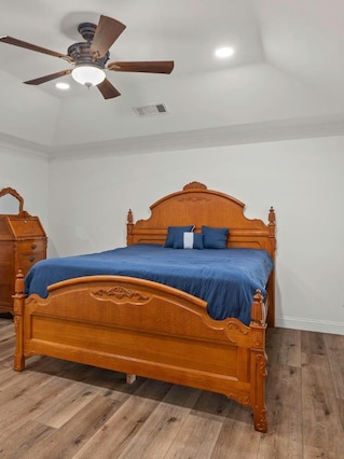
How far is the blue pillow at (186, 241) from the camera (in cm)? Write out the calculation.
Endpoints: (174, 239), (202, 240)
Physical size: about 36.2 cm
Apparent size = sqrt((202 - 174)^2 + (240 - 239)^2) = 28 px
Focal length: about 340 px
Depth = focal length * physical size / apparent size = 340 * 36.2 / 28 = 439.6 cm
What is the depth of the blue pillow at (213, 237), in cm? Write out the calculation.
Endpoints: (201, 232), (228, 232)
Physical size: about 34.3 cm
Apparent size = 228 - 201 = 27 px
Depth = focal length * physical size / apparent size = 340 * 34.3 / 27 = 431.9 cm
